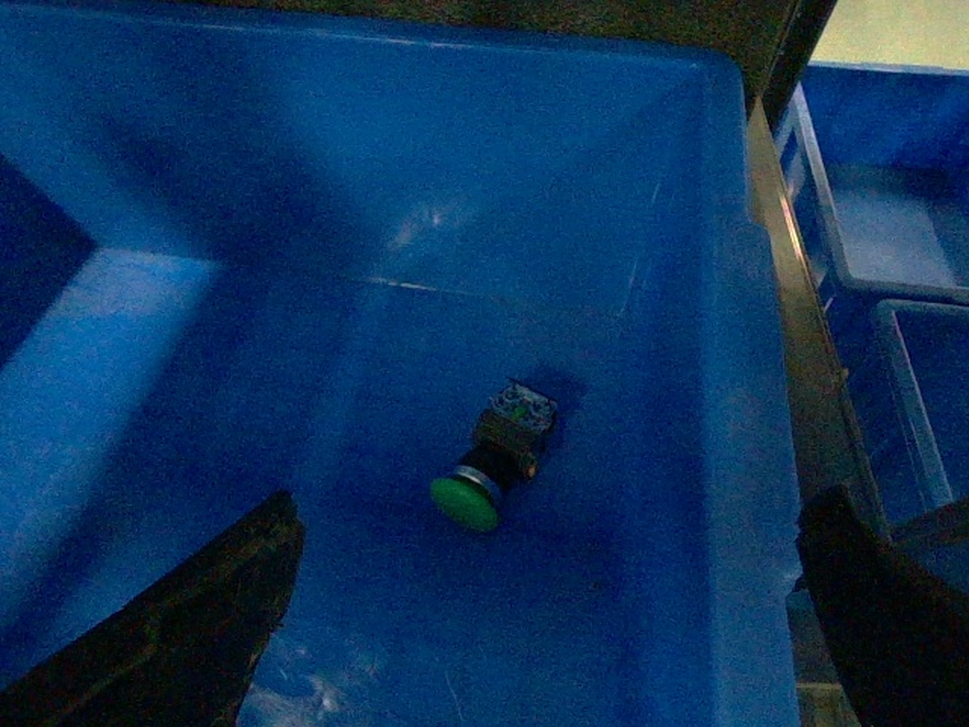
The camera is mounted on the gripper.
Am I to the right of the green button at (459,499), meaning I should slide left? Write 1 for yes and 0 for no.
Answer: 1
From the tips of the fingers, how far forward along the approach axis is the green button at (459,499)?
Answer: About 147mm.
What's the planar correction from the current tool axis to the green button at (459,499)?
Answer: Left 28mm, then down 129mm.
